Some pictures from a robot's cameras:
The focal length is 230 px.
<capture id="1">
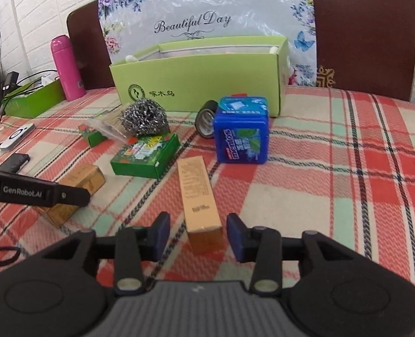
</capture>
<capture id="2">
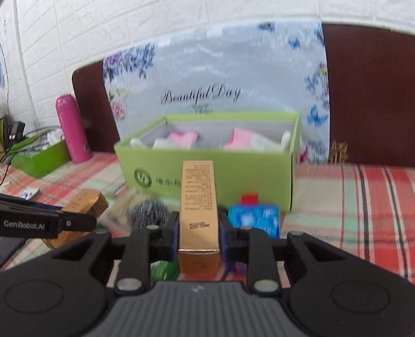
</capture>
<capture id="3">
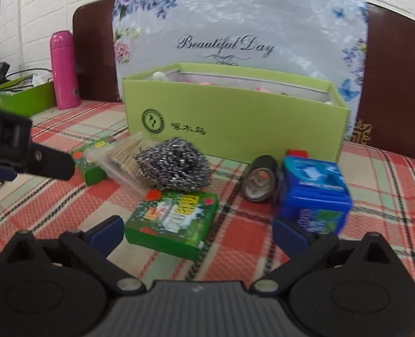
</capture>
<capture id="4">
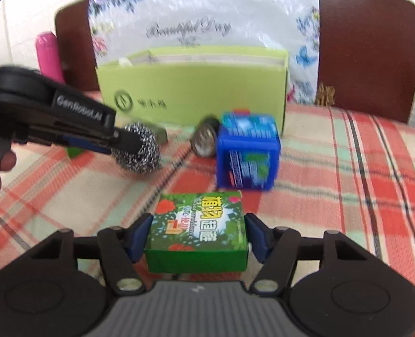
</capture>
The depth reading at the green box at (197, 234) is 4.4 in.
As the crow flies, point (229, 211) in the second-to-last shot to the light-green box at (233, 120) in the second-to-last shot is 4.0 in.
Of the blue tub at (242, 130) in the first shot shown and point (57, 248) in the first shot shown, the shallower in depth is point (57, 248) in the first shot shown.
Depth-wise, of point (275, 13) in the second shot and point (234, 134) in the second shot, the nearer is point (275, 13) in the second shot.
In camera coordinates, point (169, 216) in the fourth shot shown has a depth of 4.9 in.
